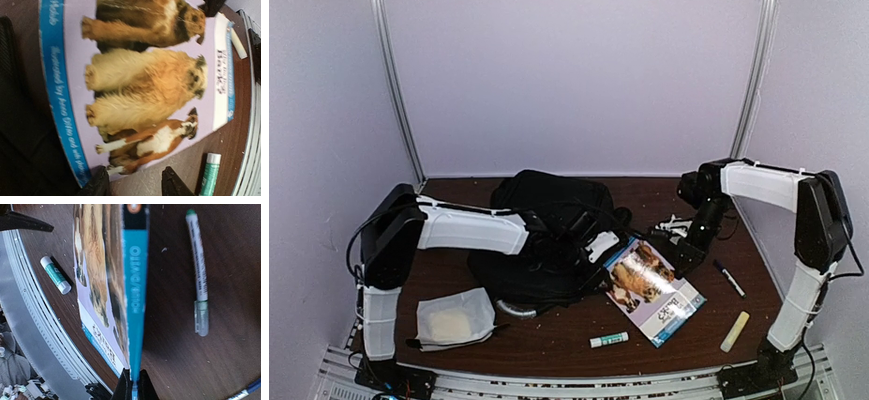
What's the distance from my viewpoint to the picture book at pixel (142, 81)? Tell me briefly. Around 9.3 centimetres.
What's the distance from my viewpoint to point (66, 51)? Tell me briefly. Around 6.5 centimetres.
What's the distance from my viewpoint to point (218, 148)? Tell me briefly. Around 17.4 centimetres.
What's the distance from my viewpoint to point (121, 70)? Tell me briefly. Around 8.3 centimetres.
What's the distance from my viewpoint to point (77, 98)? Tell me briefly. Around 7.6 centimetres.
